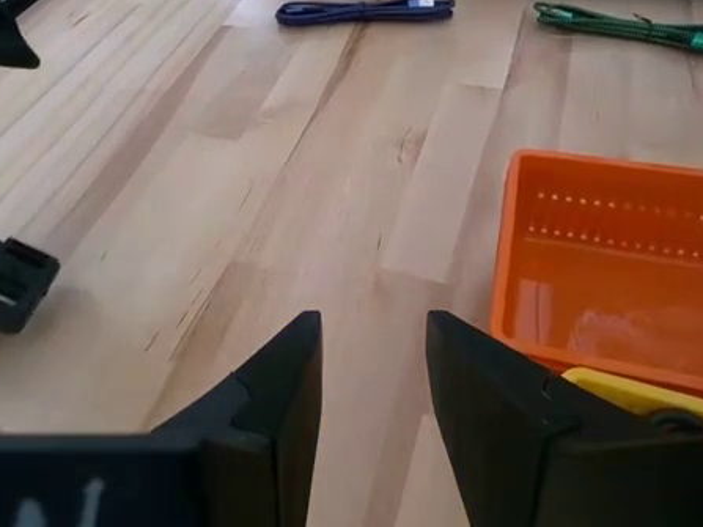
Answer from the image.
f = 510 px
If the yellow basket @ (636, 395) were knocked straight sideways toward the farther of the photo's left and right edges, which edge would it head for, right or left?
left
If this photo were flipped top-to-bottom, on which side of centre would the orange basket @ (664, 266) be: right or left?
right
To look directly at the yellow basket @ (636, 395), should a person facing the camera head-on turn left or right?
left
